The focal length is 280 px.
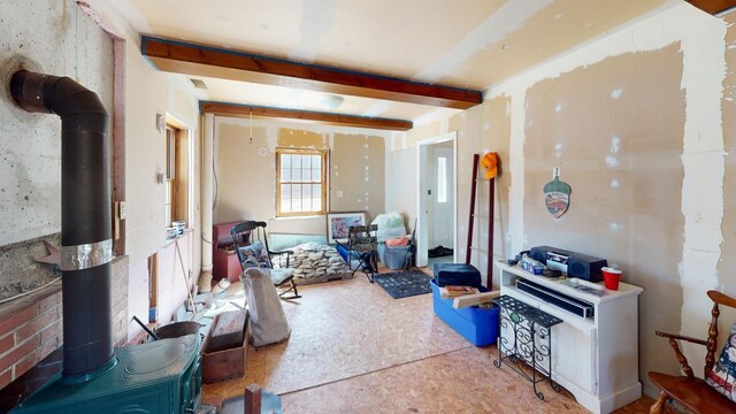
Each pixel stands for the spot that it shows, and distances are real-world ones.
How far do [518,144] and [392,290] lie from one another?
2.35m

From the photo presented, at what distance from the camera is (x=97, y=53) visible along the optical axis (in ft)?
5.45

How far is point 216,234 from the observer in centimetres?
430

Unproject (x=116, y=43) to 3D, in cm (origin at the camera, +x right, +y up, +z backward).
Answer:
(-164, 107, -186)

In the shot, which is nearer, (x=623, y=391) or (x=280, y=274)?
(x=623, y=391)

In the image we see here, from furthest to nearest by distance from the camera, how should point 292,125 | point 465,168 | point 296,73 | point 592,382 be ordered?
point 292,125 → point 465,168 → point 296,73 → point 592,382

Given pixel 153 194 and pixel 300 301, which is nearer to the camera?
pixel 153 194

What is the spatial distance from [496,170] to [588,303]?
5.32 ft

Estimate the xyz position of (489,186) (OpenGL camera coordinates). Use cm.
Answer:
(140, 23, -328)

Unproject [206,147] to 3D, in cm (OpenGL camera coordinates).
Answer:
(-237, 87, -417)

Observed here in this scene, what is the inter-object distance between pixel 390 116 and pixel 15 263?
440 cm

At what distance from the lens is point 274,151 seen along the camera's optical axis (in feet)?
16.3

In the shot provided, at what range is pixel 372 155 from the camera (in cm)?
573

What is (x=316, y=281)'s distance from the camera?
4160 mm

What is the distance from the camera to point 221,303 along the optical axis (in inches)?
136

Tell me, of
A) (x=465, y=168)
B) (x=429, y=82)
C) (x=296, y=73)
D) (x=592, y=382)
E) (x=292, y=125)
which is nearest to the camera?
(x=592, y=382)

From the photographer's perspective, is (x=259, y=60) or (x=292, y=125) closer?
(x=259, y=60)

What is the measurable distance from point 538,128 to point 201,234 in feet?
14.5

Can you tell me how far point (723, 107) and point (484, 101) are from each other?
6.35 ft

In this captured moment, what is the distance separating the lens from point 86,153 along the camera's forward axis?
1140 millimetres

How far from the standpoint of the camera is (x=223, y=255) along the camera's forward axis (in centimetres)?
418

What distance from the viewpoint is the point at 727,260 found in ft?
5.33

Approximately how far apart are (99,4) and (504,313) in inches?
136
